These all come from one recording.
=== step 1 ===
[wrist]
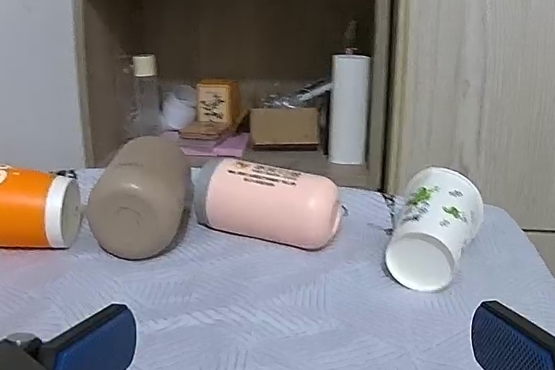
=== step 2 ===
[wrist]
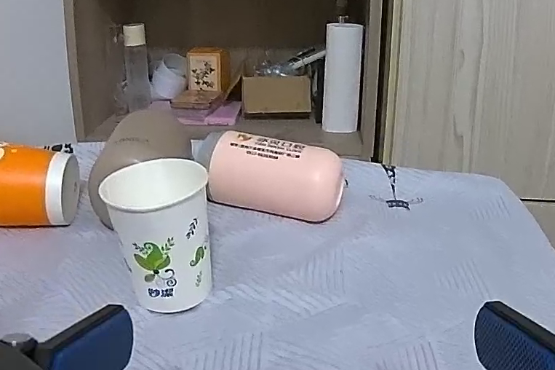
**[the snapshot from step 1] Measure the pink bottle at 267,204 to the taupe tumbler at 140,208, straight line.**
4.0 inches

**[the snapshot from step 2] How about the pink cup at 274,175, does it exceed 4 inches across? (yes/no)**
no

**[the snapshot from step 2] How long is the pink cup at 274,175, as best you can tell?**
4.9 inches

